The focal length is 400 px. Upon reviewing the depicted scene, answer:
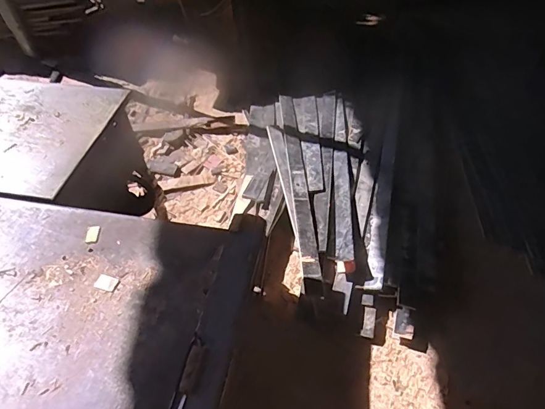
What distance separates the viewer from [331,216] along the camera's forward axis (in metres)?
1.591

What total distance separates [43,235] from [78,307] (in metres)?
0.203

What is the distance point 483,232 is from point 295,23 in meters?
1.723

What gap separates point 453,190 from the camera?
182.1 cm

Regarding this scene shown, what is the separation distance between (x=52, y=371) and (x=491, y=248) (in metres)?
1.555

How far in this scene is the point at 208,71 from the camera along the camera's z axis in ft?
8.037

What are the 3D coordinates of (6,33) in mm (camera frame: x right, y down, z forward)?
(-1478, -952, 2325)

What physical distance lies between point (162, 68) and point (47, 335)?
207.7 centimetres

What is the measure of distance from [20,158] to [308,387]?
3.492 ft

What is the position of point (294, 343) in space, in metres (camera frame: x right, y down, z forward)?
(0.079, 0.478, 1.383)

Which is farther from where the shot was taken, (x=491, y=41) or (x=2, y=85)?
(x=491, y=41)

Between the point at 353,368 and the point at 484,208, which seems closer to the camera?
the point at 353,368

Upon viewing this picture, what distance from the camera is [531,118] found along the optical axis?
1.854m

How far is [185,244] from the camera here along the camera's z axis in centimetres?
78.1

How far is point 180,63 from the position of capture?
2.457 m

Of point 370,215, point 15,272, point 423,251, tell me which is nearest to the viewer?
point 15,272

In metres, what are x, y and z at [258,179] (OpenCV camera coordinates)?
(-0.057, -0.109, 1.759)

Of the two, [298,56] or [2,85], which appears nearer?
[2,85]

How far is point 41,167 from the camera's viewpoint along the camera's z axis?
0.970 meters

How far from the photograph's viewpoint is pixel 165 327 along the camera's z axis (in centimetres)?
69.1

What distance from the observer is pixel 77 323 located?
69.6 centimetres

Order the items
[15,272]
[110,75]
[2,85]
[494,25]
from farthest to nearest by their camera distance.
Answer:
[110,75]
[494,25]
[2,85]
[15,272]

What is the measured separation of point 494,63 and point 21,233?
80.93 inches
